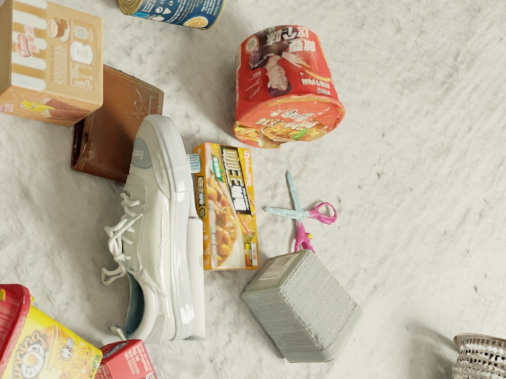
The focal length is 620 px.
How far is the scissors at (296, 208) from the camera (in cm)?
83.8
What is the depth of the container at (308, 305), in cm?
76.3
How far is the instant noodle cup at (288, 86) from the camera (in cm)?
76.8
